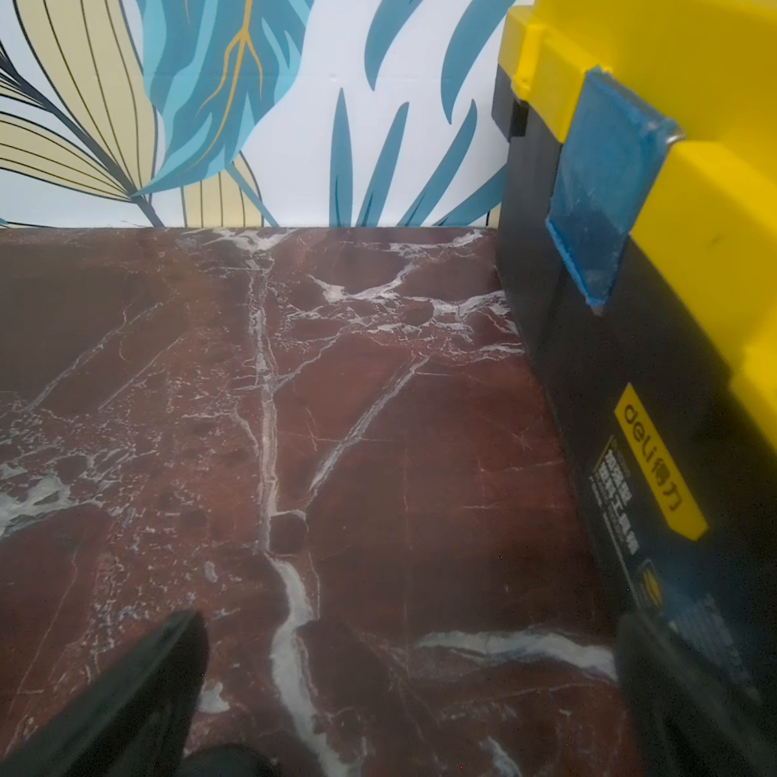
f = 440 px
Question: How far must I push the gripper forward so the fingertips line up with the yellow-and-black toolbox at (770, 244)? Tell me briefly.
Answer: Still 0.026 meters.

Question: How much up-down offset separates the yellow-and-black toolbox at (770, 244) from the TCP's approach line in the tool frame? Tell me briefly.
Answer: Looks like 0.072 meters up.

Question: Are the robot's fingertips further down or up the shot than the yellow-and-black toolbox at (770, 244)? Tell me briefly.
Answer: The robot's fingertips are further down in the shot.

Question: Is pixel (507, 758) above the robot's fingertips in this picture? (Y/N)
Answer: N.

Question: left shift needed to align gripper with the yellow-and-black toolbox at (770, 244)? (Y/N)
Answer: N

